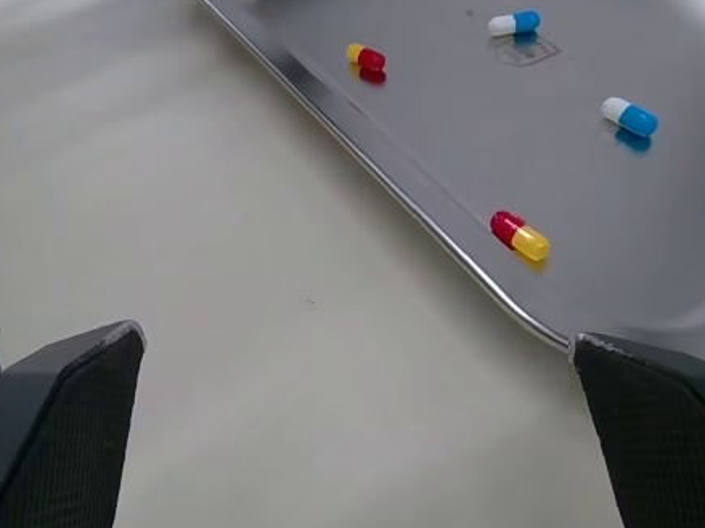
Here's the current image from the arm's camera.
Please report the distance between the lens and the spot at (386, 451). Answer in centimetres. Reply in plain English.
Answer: Looks like 14.7 centimeters.
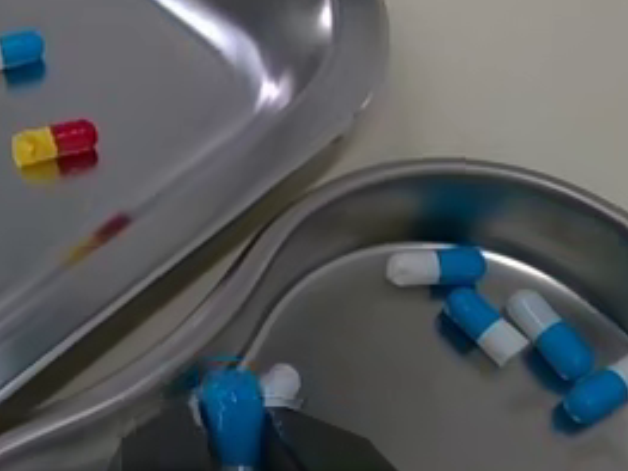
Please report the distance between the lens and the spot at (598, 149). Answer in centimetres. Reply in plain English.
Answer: Looks like 24.4 centimeters.
